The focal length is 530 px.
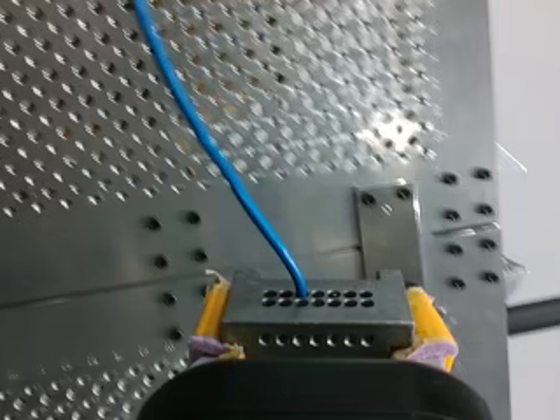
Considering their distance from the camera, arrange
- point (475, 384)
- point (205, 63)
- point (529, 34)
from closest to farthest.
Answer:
point (205, 63) → point (529, 34) → point (475, 384)

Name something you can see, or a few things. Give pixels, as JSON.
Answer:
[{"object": "blue cable", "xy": [202, 132]}, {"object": "grey connector block", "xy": [315, 329]}]

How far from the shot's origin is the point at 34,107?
0.39 m

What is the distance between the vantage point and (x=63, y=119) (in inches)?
15.36

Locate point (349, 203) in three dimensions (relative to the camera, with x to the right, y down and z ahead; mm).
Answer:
(56, -5, 424)

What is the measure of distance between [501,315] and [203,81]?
320 mm

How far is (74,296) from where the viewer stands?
415 mm

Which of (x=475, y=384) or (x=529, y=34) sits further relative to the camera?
(x=475, y=384)

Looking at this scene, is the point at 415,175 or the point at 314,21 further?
the point at 415,175

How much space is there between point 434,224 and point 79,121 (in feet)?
0.94

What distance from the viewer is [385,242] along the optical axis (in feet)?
1.40

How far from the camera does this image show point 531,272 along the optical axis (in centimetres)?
47.4

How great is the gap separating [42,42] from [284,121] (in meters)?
0.18

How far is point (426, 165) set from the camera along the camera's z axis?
0.42m

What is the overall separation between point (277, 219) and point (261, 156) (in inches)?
2.02

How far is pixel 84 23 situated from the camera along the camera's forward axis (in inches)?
15.00

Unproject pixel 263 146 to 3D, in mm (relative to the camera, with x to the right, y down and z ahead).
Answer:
(-13, -49, 409)

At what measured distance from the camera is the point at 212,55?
39.4cm
